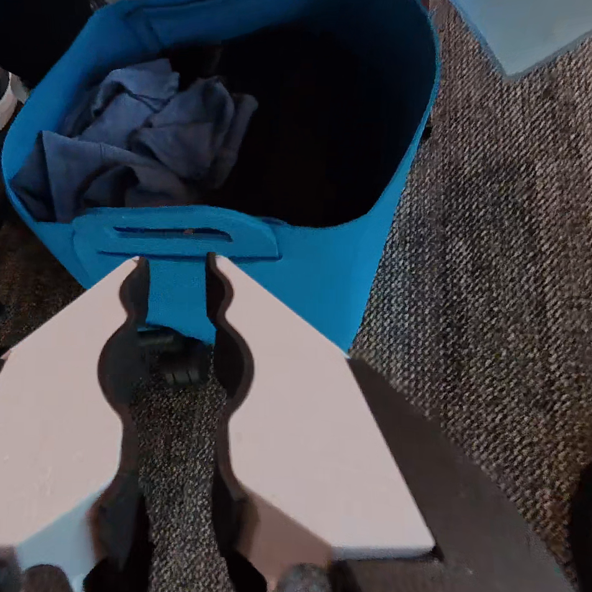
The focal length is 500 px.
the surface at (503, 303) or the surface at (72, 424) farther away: surface at (503, 303)
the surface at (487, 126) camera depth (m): 0.743
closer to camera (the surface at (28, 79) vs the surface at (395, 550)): surface at (395, 550)
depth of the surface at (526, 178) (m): 0.709
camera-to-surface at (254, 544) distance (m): 0.072
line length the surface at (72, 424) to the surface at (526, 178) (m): 0.723
